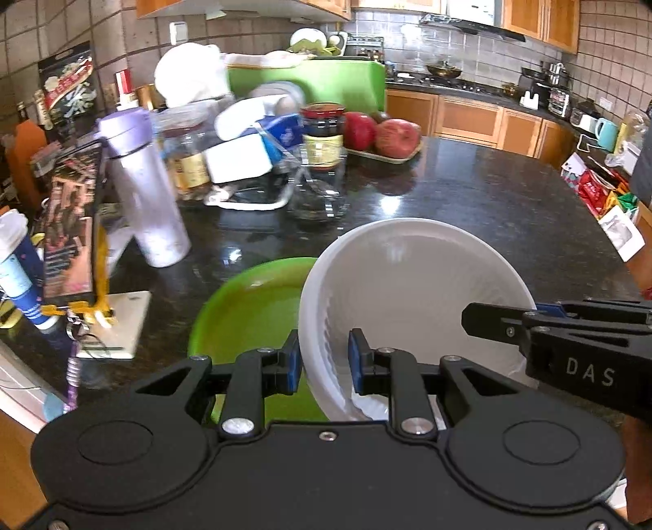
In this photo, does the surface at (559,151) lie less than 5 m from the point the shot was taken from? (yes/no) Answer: yes
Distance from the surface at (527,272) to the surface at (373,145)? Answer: Just about 0.371 m.
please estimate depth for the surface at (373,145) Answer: Close to 0.556 m.
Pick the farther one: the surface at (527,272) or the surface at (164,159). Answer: Probably the surface at (164,159).
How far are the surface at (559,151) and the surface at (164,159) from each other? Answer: Around 3.125 m, point to point.
